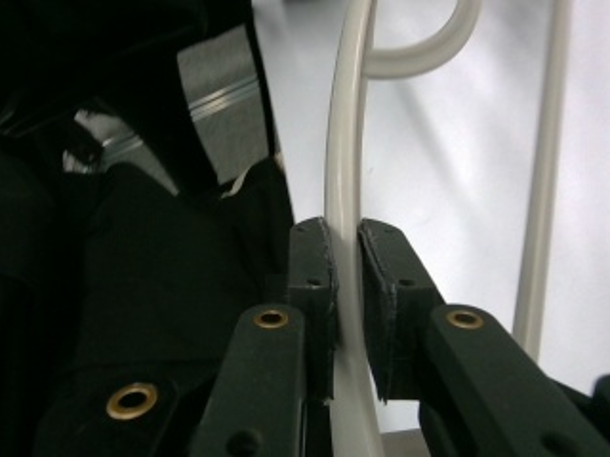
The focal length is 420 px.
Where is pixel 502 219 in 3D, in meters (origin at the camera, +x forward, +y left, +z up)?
(0.207, -0.099, 0.004)

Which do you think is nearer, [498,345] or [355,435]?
[498,345]

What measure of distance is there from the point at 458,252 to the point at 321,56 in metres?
0.198

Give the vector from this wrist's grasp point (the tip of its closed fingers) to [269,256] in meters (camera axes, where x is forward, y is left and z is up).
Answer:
(0.259, 0.041, -0.018)

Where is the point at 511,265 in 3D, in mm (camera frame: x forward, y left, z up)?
(194, -97, -17)

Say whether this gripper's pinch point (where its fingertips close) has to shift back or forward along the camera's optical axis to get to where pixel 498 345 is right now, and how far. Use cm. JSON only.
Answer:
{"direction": "back", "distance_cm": 4.9}

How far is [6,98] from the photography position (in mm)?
406

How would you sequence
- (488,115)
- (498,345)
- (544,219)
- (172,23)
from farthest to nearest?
(172,23), (488,115), (544,219), (498,345)

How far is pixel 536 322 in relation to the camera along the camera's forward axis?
17.8 centimetres

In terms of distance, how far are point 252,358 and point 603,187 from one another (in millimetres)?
207

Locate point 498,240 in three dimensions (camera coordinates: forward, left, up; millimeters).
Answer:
(203, -95, -6)

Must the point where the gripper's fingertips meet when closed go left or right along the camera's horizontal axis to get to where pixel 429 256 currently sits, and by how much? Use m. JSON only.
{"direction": "right", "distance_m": 0.054}

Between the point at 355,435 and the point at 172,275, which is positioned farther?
the point at 172,275

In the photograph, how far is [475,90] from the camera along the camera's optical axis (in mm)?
254

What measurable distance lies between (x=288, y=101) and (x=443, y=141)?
12.3 centimetres

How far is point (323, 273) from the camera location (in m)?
0.083

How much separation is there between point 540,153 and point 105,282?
0.289m

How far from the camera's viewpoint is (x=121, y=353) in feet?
0.860

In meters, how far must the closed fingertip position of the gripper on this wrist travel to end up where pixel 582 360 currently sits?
0.125

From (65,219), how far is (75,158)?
4.088 feet

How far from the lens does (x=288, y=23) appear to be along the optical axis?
14.28 inches

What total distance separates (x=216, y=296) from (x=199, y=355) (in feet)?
0.158

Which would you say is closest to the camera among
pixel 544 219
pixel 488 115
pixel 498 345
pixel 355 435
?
pixel 498 345

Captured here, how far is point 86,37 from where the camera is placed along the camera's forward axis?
1.243 ft

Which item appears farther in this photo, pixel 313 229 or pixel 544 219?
pixel 544 219

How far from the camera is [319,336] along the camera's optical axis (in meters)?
0.078

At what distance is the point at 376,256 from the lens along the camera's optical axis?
0.297 feet
